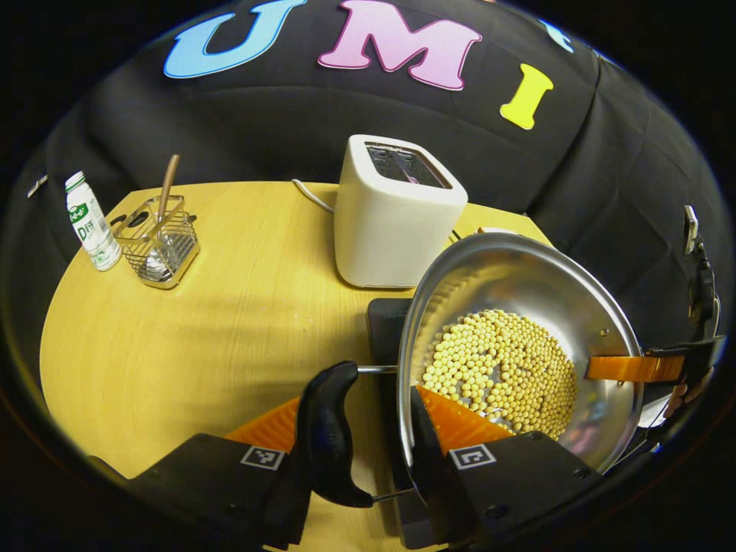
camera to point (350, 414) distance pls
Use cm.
approximately 22.0cm
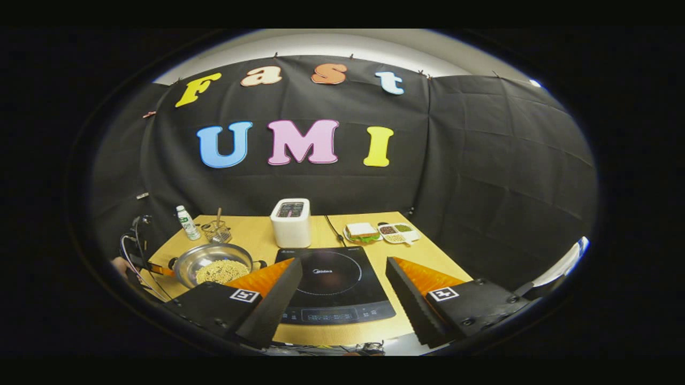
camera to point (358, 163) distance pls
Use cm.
approximately 86.6cm
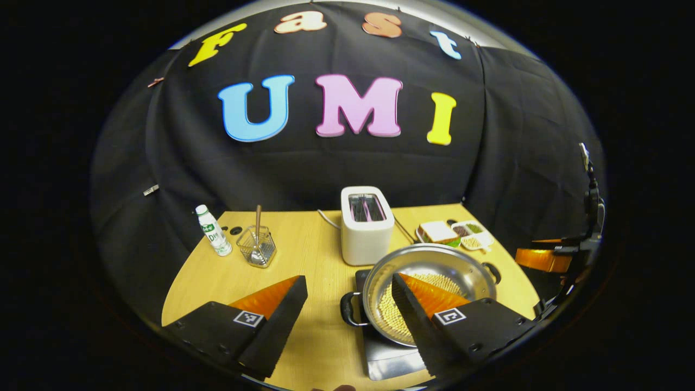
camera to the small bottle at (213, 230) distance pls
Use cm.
approximately 40.5cm
